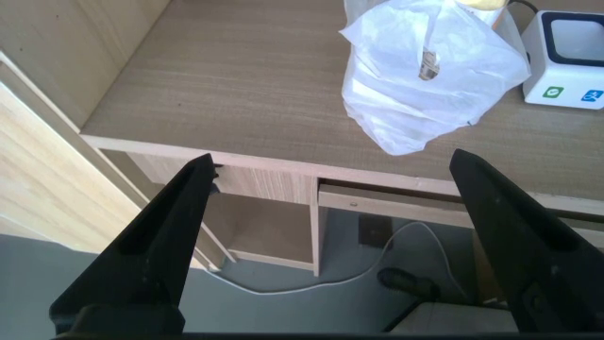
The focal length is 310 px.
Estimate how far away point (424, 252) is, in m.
1.02
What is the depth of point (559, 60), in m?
0.37
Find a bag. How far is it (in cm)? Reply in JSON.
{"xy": [435, 67], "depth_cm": 28.6}
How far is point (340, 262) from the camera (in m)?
1.01
